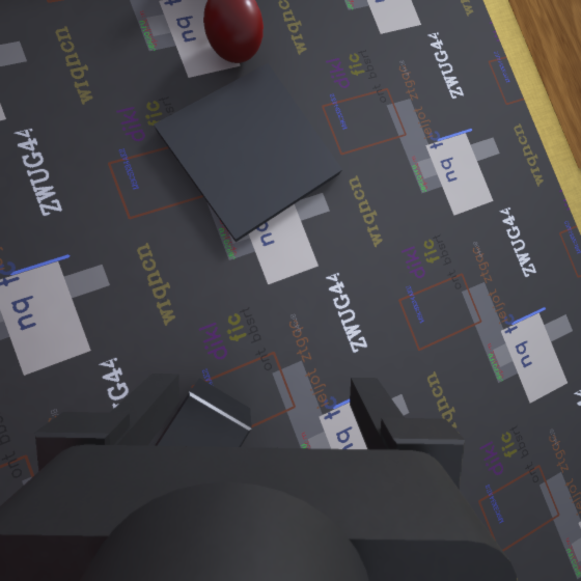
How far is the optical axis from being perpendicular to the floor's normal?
80°
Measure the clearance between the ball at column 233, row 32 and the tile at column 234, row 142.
0.8 cm
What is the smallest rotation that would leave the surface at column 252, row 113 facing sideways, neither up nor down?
90°
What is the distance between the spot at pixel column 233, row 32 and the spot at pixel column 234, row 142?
6.9 cm
